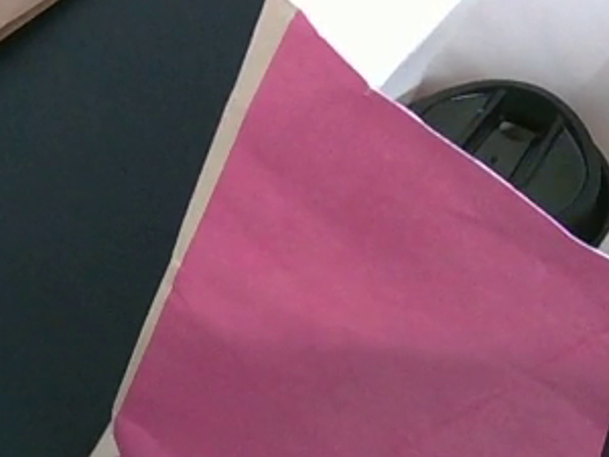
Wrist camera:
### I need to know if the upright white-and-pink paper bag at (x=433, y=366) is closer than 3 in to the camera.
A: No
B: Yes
A

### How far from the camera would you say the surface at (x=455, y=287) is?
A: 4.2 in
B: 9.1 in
A

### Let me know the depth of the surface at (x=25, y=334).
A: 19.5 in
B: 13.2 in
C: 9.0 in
B

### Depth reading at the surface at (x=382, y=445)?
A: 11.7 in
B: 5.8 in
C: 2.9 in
B

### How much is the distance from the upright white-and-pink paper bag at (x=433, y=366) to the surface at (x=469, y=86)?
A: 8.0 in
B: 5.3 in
A

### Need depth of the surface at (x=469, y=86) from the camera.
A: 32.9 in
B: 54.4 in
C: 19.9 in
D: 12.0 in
D

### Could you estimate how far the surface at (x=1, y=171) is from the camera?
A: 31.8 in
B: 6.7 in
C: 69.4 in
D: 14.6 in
D

